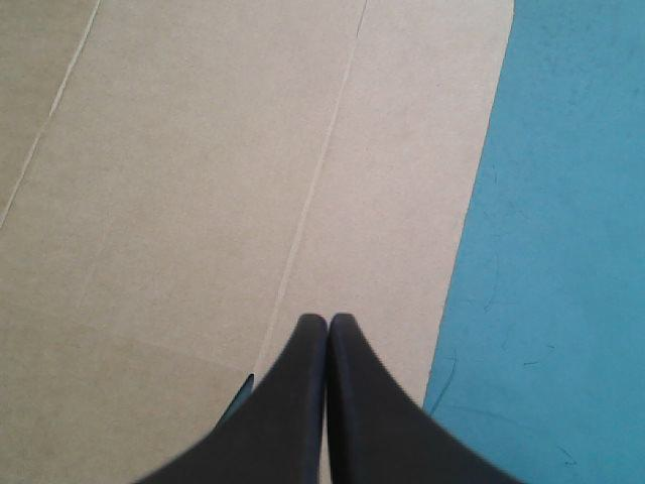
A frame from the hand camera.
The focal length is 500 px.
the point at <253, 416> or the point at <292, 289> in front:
the point at <253, 416>
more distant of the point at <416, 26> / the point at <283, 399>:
the point at <416, 26>
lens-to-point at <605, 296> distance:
0.306 m
